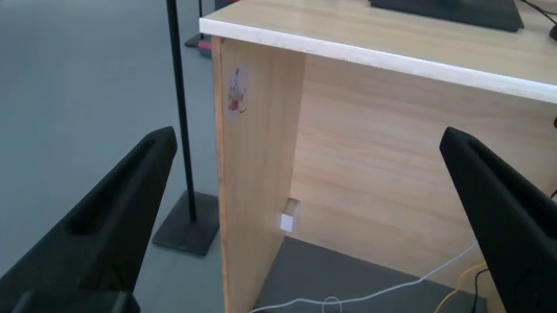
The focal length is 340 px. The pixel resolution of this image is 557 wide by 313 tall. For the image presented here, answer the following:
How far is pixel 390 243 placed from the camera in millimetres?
1178

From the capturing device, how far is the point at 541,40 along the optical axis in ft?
1.515

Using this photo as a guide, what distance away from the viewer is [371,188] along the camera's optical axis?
107.3 cm

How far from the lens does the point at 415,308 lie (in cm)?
111.8

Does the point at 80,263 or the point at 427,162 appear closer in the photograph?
the point at 80,263

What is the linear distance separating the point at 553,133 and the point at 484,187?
36.44 inches

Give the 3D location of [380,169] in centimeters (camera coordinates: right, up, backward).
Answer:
(31.2, -4.1, -102.3)

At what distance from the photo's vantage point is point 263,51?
608mm

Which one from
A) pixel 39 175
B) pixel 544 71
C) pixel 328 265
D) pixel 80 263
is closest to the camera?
pixel 80 263

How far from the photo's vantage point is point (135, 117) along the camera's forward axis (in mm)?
1875

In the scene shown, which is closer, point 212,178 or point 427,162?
point 427,162

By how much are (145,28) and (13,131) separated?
50.84 inches

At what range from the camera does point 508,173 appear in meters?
0.102

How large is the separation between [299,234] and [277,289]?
0.757 ft

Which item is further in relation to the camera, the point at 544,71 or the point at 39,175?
the point at 39,175

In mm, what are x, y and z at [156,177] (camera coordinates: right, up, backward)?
(-38, -7, -106)

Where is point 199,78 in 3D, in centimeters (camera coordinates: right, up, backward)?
(-51.5, 50.3, -220.6)

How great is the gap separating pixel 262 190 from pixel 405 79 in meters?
0.457

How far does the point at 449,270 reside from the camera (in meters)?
1.148

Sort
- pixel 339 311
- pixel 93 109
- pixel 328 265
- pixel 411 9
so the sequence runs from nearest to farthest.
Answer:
pixel 411 9
pixel 339 311
pixel 328 265
pixel 93 109

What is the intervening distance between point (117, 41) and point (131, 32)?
0.154 metres

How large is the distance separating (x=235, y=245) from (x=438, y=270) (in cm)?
79.0

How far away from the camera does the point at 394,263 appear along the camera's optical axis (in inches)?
48.31
